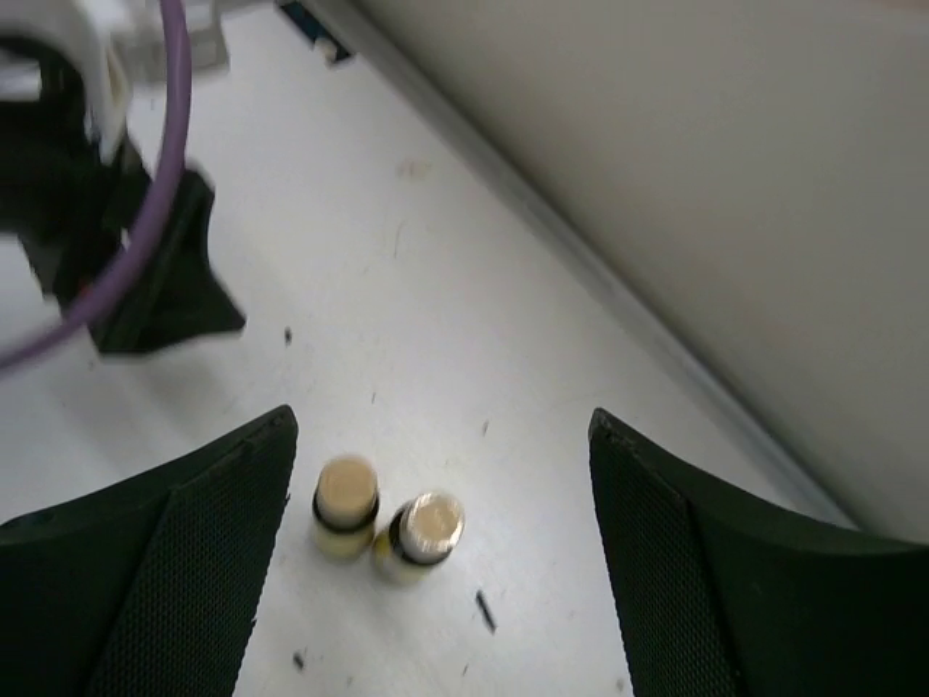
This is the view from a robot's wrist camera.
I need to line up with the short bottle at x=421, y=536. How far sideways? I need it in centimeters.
1.4 centimeters left
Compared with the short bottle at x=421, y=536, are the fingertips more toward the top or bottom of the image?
top
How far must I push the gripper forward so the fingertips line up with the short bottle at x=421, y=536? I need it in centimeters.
2.3 centimeters
